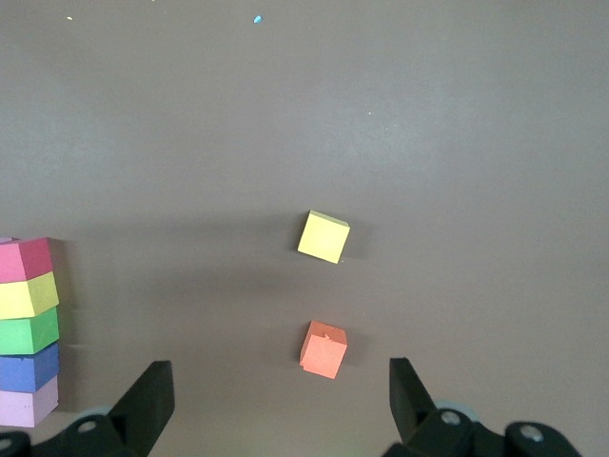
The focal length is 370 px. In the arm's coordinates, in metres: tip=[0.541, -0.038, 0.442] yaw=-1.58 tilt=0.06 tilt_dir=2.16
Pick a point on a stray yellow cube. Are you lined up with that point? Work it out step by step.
Stray yellow cube: pixel (324, 235)
Spot straight below the gripper: (309, 231)
Offset right in the image ≈ 0.022 m
Offset up in the image ≈ -0.006 m
Image right, in the arm's axes = (cos(yaw), sin(yaw)) = (cos(-1.58), sin(-1.58)) = (-0.009, -1.000)
Image up, in the arm's axes = (-sin(yaw), cos(yaw)) = (1.000, -0.009)
Move = offset right × image right + offset up × image up = 0.022 × (-0.009, -1.000) + (-0.006) × (1.000, -0.009) = (-0.006, -0.022) m
New position = tip + move = (0.541, -0.038) + (-0.006, -0.022) = (0.535, -0.060) m
Distance to move = √((-0.006)² + (-0.022)²) = 0.023 m
Lined up (within 0.02 m)? 0.023 ≥ 0.02, so no
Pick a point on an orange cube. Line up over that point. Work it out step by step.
Orange cube: pixel (324, 347)
Spot straight below the gripper: (309, 231)
Offset right in the image ≈ 0.022 m
Offset up in the image ≈ -0.182 m
Image right, in the arm's axes = (cos(yaw), sin(yaw)) = (cos(-1.58), sin(-1.58)) = (-0.009, -1.000)
Image up, in the arm's axes = (-sin(yaw), cos(yaw)) = (1.000, -0.009)
Move = offset right × image right + offset up × image up = 0.022 × (-0.009, -1.000) + (-0.182) × (1.000, -0.009) = (-0.182, -0.020) m
New position = tip + move = (0.541, -0.038) + (-0.182, -0.020) = (0.359, -0.058) m
Distance to move = √((-0.182)² + (-0.020)²) = 0.183 m
Lined up to begin with (within 0.02 m)? 0.183 ≥ 0.02, so no
